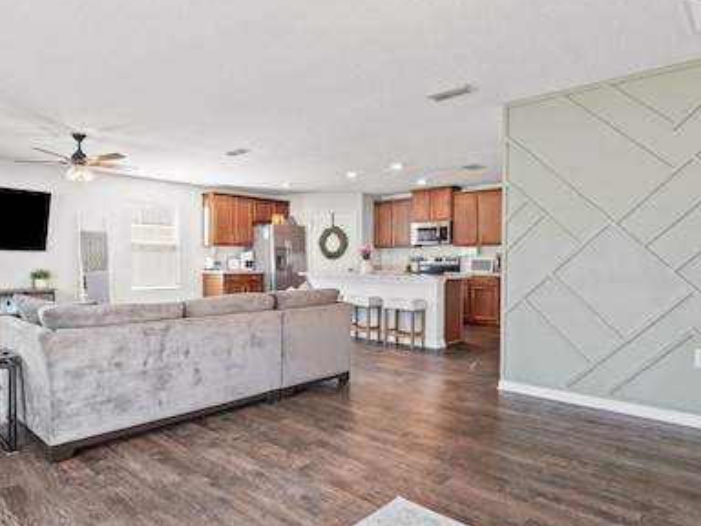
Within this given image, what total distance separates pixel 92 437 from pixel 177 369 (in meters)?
0.65

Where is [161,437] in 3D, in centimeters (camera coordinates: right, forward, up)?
(-127, 280, -115)

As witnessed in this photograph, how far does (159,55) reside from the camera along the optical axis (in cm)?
288

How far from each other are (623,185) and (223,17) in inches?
124

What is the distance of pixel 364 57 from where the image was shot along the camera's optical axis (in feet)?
10.3

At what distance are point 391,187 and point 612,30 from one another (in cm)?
589

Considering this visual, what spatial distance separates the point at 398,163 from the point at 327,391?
376 cm

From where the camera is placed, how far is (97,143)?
4.85 m

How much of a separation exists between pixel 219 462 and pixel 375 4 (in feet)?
8.79

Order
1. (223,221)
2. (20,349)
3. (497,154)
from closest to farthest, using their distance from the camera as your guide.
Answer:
(20,349) → (497,154) → (223,221)

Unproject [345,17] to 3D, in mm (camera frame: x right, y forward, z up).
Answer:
(-57, 2586, 1394)

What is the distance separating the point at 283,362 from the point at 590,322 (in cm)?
246

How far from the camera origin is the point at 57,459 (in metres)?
2.33

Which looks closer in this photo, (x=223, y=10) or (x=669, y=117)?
(x=223, y=10)

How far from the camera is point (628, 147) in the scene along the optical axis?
149 inches

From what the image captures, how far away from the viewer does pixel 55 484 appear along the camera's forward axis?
6.87 feet

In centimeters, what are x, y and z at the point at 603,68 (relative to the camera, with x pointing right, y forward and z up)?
(174, 357, 139)

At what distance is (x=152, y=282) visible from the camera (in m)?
7.44

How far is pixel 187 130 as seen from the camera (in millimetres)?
4566

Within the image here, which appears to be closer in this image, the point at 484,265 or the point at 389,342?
the point at 389,342

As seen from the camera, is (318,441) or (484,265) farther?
(484,265)

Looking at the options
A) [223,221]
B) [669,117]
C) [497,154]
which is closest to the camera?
[669,117]

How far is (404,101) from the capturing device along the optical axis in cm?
406
